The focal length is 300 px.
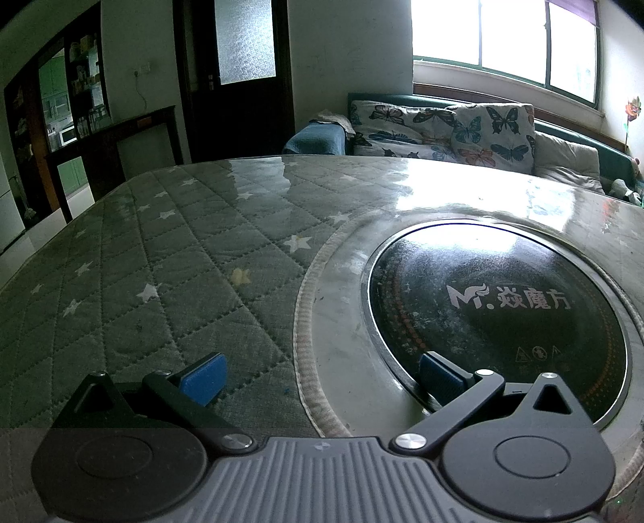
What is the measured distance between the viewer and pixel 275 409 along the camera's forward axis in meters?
0.144

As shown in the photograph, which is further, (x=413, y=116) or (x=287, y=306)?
(x=413, y=116)

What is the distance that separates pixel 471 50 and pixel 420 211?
266.5 centimetres

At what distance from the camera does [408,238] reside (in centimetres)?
27.1

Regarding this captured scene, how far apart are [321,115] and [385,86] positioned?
0.491m

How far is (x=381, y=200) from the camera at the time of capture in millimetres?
330

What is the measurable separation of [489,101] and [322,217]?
7.347 feet

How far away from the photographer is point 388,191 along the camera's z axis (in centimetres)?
35.3

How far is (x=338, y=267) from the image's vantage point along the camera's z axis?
0.238 meters

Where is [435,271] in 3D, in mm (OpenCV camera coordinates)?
(88, -12, 232)

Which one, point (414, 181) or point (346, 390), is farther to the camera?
point (414, 181)

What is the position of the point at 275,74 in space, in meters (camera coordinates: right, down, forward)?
(-0.381, -1.609, 1.854)

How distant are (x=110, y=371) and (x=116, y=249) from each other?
0.606 feet

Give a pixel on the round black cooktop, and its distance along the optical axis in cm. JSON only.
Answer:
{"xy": [499, 318], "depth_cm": 18.8}

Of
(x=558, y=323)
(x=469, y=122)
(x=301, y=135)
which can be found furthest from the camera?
(x=469, y=122)

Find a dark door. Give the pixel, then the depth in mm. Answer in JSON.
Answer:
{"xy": [238, 81], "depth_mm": 1986}

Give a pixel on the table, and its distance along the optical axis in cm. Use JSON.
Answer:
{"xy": [161, 258], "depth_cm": 25.9}

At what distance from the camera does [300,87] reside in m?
1.649

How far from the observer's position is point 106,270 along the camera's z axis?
251mm

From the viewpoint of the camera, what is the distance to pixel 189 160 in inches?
80.61
